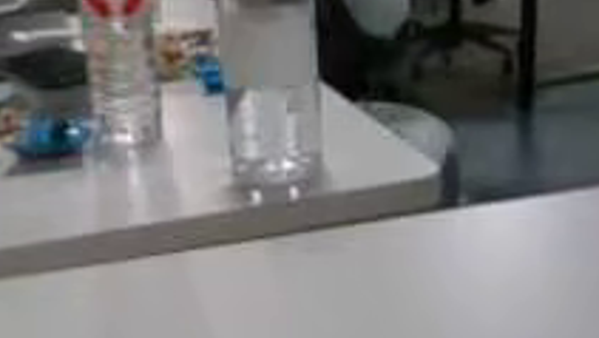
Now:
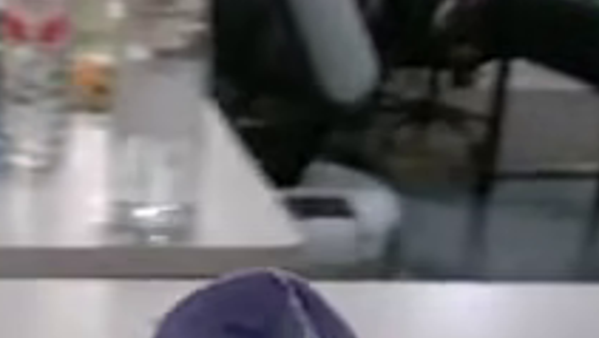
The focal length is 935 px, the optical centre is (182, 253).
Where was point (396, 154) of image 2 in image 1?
[427, 82]
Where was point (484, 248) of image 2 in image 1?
[538, 160]
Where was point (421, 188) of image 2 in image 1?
[464, 111]
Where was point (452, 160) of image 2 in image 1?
[488, 78]
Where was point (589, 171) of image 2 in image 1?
out of view
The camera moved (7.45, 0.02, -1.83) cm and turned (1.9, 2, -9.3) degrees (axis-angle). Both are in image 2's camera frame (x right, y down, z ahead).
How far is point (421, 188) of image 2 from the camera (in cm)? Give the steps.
In image 1: (464, 111)
Lens distortion: small
With the camera's turn undone = (464, 111) rotated by (-1.9, -2, 9.3) degrees = (444, 188)
Disparity in x = 444 - 421 = 23 px
Pixels from centre = 444 - 182 = 262 px
Depth = (focal length * move right - pixels from centre * move ahead) / disparity = (935 * 7.45 - 262 * (-1.83)) / 23 = (6965.75 - (-479.46)) / 23 = 7445.21 / 23 = 323.7 cm
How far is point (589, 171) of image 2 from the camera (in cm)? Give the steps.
In image 1: out of view, so can't triangulate
Estimated depth: about 337.6 cm
